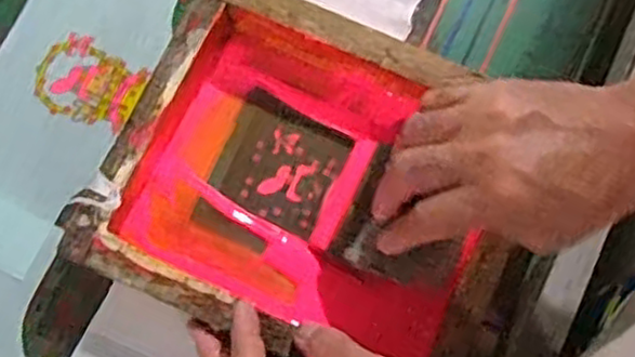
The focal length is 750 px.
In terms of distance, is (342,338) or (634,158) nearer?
(634,158)

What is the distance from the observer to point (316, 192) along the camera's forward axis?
1.724 feet

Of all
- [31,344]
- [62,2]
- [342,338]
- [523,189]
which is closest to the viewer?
[523,189]

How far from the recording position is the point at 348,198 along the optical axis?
1.698 ft

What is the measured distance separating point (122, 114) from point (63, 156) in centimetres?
5.2

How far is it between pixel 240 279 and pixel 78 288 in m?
0.112

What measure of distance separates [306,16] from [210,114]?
0.098 m

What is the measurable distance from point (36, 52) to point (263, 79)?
17.2 cm

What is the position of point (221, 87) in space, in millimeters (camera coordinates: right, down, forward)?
(-70, -66, 537)

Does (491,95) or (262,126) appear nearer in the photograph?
(491,95)

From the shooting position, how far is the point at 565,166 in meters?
0.399

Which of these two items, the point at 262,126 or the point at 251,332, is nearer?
the point at 251,332

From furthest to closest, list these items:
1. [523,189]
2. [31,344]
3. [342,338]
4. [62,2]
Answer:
[62,2] → [31,344] → [342,338] → [523,189]

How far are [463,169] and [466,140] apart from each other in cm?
1.6

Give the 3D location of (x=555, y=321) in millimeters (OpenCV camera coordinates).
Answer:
(161, 97, 512)

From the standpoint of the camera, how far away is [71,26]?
0.552 m

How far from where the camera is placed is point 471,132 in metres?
0.411

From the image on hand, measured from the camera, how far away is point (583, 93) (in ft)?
1.382

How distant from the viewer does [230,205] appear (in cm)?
52.3

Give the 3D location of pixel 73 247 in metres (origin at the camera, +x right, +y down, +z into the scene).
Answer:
(-0.156, 0.044, 0.470)

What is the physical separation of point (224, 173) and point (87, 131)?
0.105m

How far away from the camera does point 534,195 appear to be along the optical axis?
395 millimetres

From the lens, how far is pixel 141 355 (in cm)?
49.4
